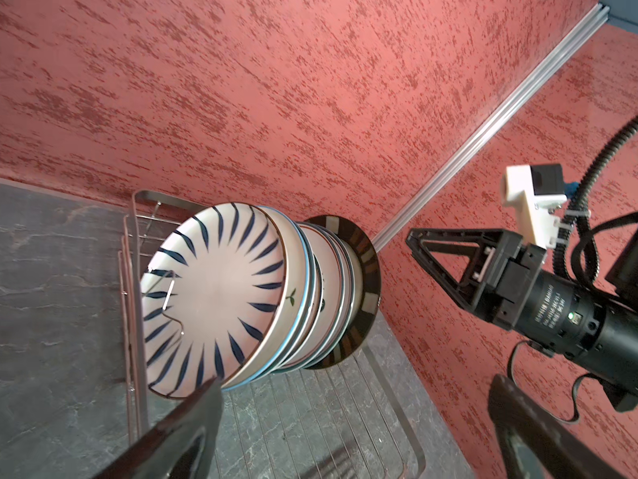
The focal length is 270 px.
How far past the fingertips, in the pointing direction, is the blue-dashed plate located at (x=216, y=298) in cm? A rough figure will do. Reply in plain English.
Answer:
Along the tool axis, the blue-dashed plate located at (x=216, y=298) sits beyond the tool tip by 18 cm.
With 60 cm more along my pointing direction, would I still be short of the dark-rimmed plate located at (x=368, y=291)? Yes or no?
Answer:
No
Is the dark-rimmed plate located at (x=368, y=291) left or right of the robot hand? Reply in plain English.
Answer:
In this image, the dark-rimmed plate located at (x=368, y=291) sits on the gripper's right.
